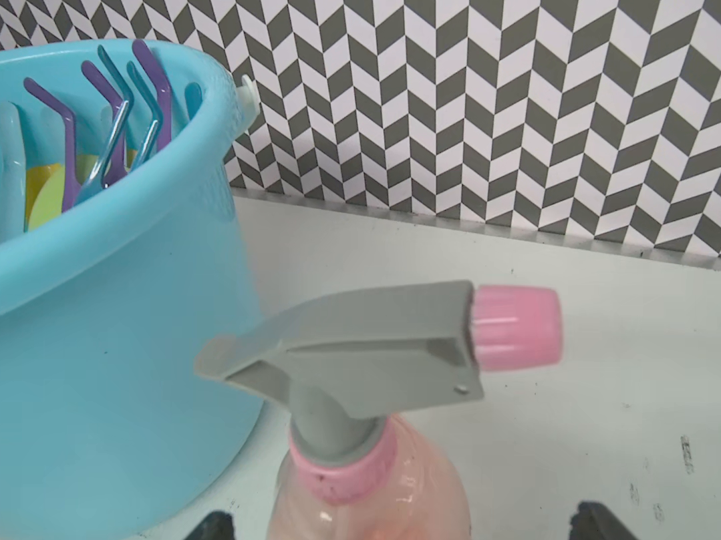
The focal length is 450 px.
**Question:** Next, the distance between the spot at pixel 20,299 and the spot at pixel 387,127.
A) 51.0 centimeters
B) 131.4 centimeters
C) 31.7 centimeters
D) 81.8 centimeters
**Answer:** C)

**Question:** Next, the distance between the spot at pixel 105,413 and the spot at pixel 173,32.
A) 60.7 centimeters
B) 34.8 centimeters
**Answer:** B)

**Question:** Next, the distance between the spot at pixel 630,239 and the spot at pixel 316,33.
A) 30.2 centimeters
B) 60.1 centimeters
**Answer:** A)

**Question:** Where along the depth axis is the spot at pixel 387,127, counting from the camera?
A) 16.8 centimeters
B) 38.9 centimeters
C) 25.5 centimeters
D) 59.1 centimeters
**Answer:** B)

